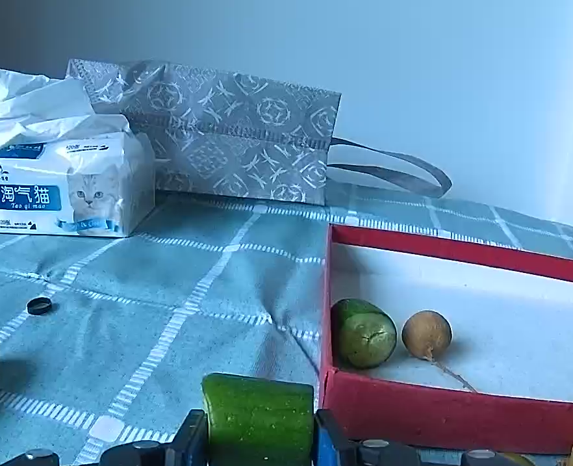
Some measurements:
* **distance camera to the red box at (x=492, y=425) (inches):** 7.1
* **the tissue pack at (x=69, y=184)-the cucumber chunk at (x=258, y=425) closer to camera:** cucumber chunk
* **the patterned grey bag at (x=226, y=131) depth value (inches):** 19.2
